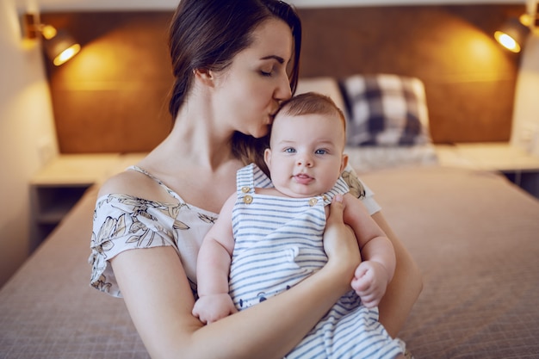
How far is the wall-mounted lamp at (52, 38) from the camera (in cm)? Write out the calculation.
Edge pixels: (21, 15), (71, 57)
True span ≈ 35.0 cm
Span in pixels = √((71 - 21)² + (57 - 15)²) = 65 px
Focal length ≈ 490 px
Distance from the camera = focal length · true span / span in pixels = 490 · 35.0 / 65 = 263.8 cm
